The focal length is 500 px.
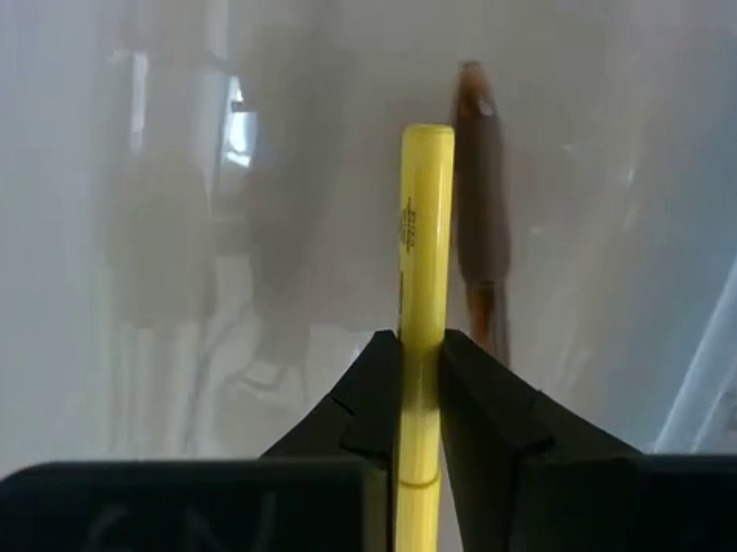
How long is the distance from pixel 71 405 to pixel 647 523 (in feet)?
0.415

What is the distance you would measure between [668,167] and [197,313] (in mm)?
122

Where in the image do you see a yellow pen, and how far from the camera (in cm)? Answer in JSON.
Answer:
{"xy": [427, 244], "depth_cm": 9.3}

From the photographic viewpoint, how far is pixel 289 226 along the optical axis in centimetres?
11.6

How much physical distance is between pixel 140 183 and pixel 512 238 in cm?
8.7

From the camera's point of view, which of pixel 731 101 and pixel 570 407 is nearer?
pixel 731 101

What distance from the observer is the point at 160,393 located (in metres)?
0.126

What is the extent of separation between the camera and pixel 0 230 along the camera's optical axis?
0.106m

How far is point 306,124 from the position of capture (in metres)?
0.108

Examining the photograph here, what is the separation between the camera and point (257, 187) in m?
0.111

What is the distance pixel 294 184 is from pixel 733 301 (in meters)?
0.132

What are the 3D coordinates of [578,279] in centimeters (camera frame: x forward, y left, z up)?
(13.5, -5.8, -0.1)

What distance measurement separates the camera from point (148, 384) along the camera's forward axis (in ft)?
0.409

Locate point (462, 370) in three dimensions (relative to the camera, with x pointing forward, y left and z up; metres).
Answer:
(0.086, -0.016, -0.016)

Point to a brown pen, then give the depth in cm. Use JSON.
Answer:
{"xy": [484, 215], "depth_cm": 12.2}

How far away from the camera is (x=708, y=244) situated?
135 mm

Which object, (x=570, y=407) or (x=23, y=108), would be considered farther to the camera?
(x=570, y=407)

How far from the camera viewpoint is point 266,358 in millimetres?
127

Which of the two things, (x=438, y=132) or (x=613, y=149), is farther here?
(x=613, y=149)
